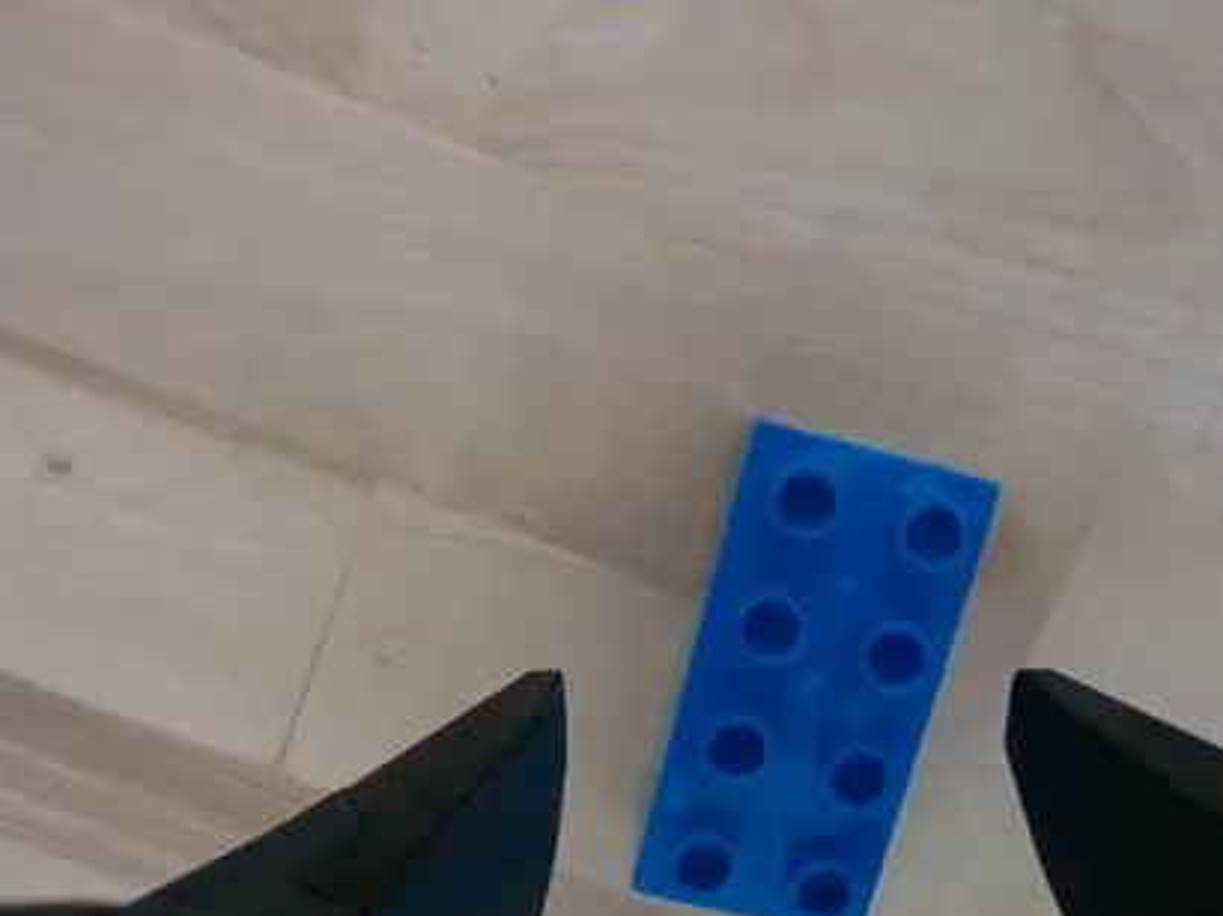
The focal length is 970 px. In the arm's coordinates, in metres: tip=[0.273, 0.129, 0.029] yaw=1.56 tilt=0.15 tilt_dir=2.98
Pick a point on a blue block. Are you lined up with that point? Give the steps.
Blue block: at (854, 523)
Where the gripper would land: (774, 665)
Gap right in the image ≈ 0.010 m
Gap up in the image ≈ 0.018 m
Image right, in the arm's axes = (cos(yaw), sin(yaw)) = (cos(1.56), sin(1.56)) = (0.011, 1.000)
Image up, in the arm's axes = (-sin(yaw), cos(yaw)) = (-1.000, 0.011)
Move = gap right * image right + gap up * image up = 0.010 * (0.011, 1.000) + 0.018 * (-1.000, 0.011) = (-0.018, 0.010) m
Goal = tip + move = (0.273, 0.129) + (-0.018, 0.010) = (0.255, 0.139) m
Length of the move = sqrt((-0.018)^2 + 0.010^2) = 0.021 m
Lined up (within 0.02 m)? 0.021 >= 0.02, so no
